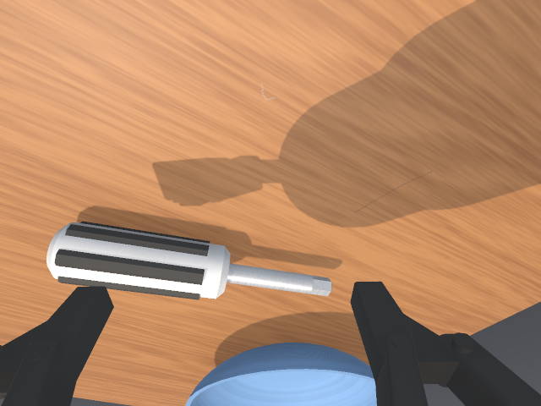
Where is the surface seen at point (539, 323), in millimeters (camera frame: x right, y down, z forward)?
(181, 81, 201)

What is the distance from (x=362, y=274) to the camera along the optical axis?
161 millimetres

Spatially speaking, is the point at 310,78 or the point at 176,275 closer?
the point at 310,78

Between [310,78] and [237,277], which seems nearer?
[310,78]

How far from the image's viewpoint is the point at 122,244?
0.12m

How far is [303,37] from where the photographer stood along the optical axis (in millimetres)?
87

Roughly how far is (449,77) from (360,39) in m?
0.03

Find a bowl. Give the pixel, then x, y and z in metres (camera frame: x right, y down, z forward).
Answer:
(287, 382), at (0.014, 0.149, 0.248)

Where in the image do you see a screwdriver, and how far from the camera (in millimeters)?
(160, 264), 121 millimeters

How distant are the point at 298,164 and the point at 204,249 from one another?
0.175 feet

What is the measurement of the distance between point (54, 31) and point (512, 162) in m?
0.16

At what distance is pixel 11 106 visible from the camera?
0.10 meters

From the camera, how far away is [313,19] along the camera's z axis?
0.276ft

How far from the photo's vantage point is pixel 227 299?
0.570 ft

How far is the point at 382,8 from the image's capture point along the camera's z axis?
0.08 meters

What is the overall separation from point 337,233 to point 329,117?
59mm

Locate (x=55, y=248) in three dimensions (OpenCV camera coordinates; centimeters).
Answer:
(-8.2, 1.7, 11.4)

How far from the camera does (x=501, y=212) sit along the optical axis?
0.437 ft
